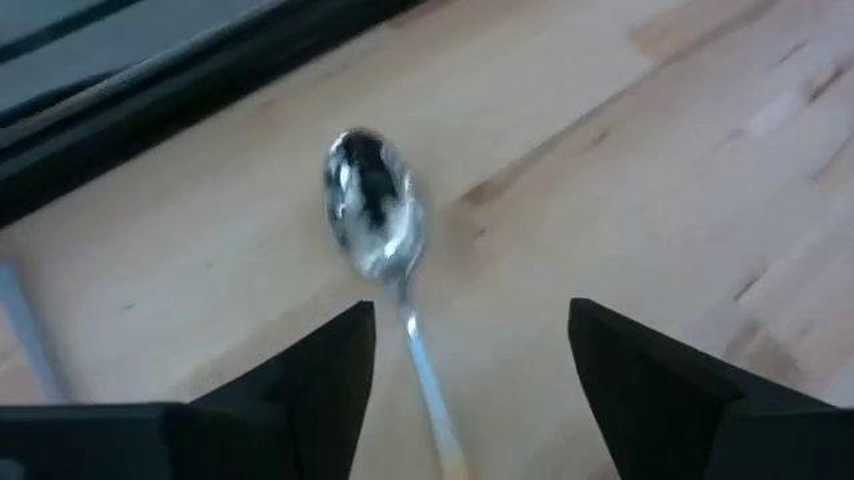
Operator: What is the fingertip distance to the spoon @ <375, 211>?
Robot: 6.3 cm
